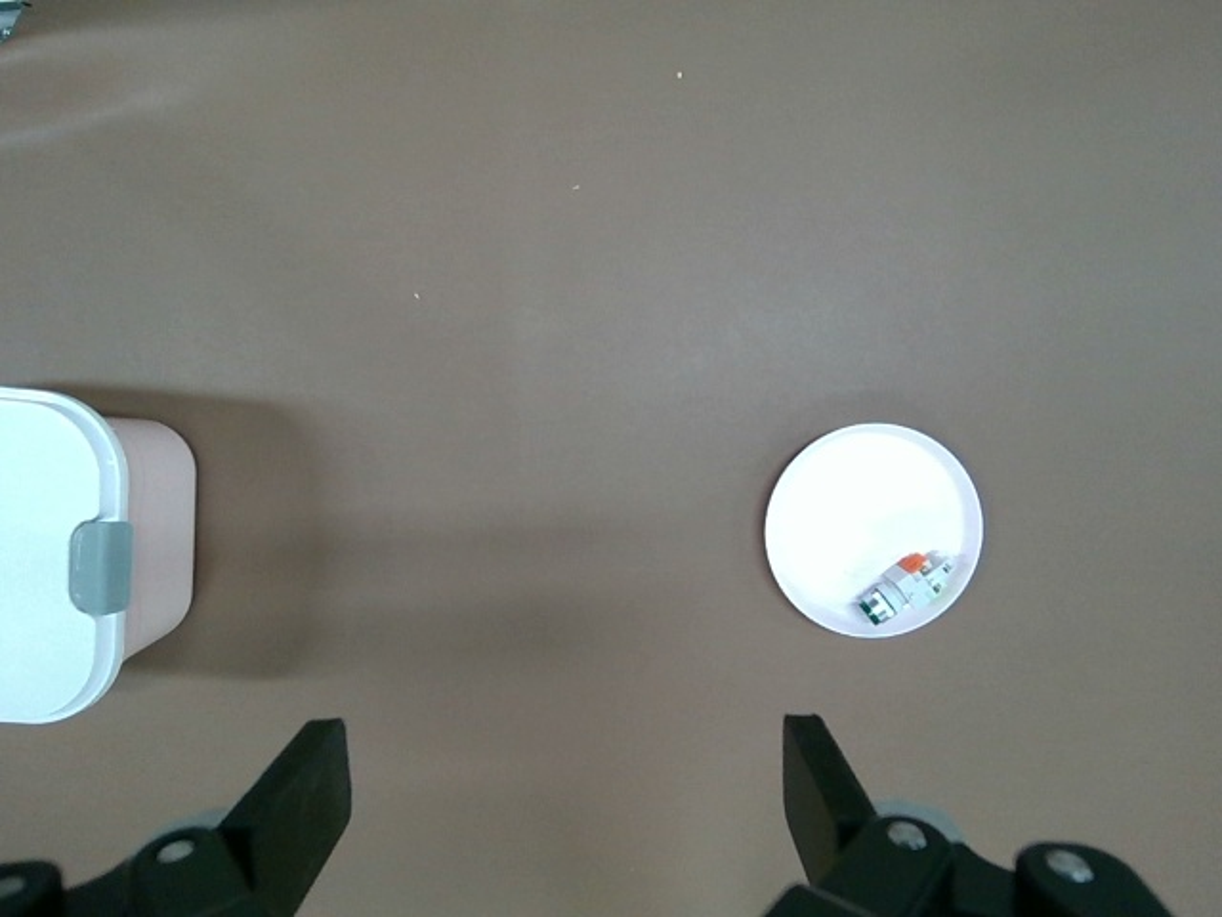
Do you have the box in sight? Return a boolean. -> True
